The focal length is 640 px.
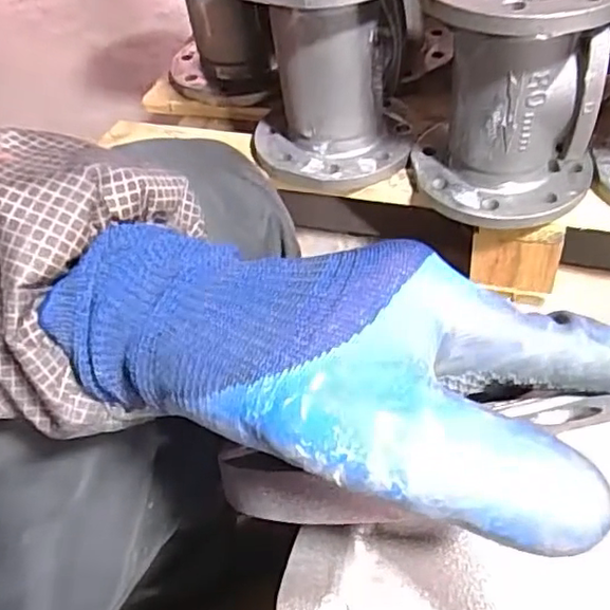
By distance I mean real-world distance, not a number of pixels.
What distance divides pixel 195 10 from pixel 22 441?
682 millimetres

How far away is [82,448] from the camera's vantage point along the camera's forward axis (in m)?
0.28

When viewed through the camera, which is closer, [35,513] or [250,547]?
[35,513]

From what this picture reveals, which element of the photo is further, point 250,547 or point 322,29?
point 322,29

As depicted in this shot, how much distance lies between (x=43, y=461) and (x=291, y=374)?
16.5 cm

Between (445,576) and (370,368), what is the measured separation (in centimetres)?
9.4

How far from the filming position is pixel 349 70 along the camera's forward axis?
0.64 meters

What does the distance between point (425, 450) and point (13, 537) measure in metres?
0.22

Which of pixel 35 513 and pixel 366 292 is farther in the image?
pixel 35 513

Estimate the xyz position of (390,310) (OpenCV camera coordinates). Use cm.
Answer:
(2.3, 0.1, 16.7)

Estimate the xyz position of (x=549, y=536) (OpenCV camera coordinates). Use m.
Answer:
(0.055, 0.053, 0.142)

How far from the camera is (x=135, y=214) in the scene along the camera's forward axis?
0.681 ft

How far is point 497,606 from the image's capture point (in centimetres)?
20.2

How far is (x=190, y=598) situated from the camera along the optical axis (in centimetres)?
56.8

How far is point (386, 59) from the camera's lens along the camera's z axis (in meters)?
0.69

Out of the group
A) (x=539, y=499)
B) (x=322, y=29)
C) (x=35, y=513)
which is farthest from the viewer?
(x=322, y=29)

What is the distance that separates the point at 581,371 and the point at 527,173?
50.7 cm

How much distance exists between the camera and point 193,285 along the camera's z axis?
18.6 centimetres

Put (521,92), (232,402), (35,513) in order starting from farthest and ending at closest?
(521,92) > (35,513) > (232,402)

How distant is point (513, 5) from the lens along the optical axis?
1.623 feet

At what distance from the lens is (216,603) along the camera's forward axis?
22.18 inches

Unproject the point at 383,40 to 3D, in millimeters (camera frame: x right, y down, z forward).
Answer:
(86, -287, 695)

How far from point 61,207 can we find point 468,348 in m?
0.12
